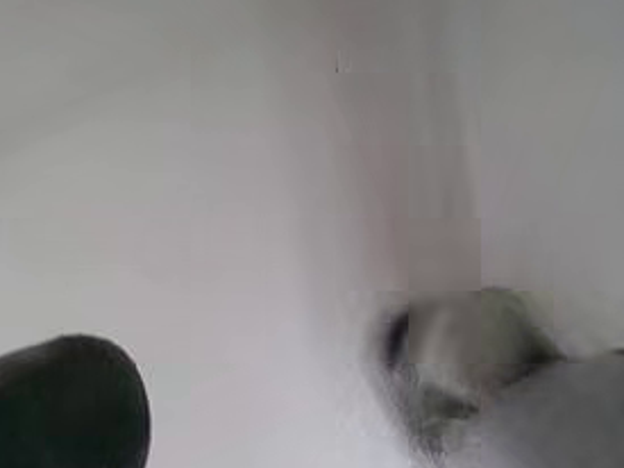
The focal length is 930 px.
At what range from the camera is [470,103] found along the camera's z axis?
654 millimetres

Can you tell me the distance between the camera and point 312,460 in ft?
2.103

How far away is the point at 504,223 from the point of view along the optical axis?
643mm

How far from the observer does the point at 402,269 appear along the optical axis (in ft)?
2.124

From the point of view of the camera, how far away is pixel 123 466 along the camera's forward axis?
0.096 metres

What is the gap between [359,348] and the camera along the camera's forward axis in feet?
2.116
